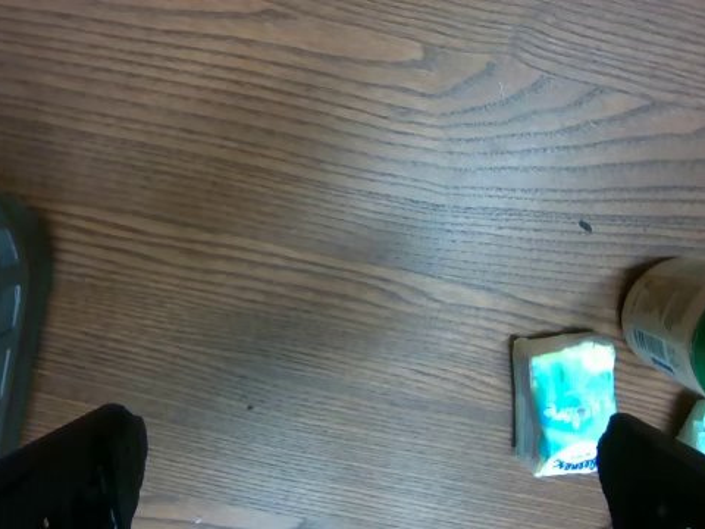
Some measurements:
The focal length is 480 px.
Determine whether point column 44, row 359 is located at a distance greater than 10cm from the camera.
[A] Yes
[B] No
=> A
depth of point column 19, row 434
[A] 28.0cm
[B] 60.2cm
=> A
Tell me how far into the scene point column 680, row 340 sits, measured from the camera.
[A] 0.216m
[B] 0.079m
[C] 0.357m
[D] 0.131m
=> A
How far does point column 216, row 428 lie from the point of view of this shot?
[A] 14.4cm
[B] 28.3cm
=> B
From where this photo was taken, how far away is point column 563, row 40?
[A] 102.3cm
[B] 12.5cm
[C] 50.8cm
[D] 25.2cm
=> D
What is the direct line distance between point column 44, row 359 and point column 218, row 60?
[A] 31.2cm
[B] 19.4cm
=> B
